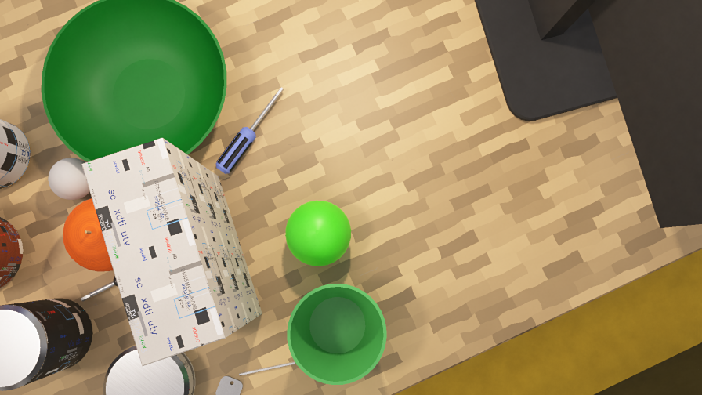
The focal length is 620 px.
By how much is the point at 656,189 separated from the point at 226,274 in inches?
15.76

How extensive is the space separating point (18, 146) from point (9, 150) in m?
0.02

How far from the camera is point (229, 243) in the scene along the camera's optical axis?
60.2 centimetres

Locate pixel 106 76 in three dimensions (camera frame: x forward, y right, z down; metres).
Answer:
(0.676, -0.264, -0.131)

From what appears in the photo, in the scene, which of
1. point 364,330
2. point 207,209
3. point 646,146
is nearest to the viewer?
point 207,209

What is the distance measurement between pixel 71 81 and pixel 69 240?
173 millimetres

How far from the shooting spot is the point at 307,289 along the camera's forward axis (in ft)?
2.17

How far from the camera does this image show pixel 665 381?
3.994ft

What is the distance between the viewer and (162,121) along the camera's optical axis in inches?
26.50

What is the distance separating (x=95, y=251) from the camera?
0.60m

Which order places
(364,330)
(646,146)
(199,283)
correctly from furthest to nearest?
(364,330) > (646,146) > (199,283)

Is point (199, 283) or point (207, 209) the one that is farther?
point (207, 209)

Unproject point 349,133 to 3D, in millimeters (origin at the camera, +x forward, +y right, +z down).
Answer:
(679, -2, -69)

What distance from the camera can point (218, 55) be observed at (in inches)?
25.06

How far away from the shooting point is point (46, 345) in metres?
0.55

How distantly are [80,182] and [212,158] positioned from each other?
0.440 feet

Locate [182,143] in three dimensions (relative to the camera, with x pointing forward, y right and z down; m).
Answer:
(0.653, -0.177, -0.056)

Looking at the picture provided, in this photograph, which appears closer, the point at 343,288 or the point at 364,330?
the point at 343,288

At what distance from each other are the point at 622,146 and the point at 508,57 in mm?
158

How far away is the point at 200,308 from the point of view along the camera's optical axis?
44.9 cm

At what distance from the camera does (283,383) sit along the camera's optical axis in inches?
25.63

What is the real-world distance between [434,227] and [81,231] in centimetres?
35.5

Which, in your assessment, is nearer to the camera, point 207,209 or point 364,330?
point 207,209
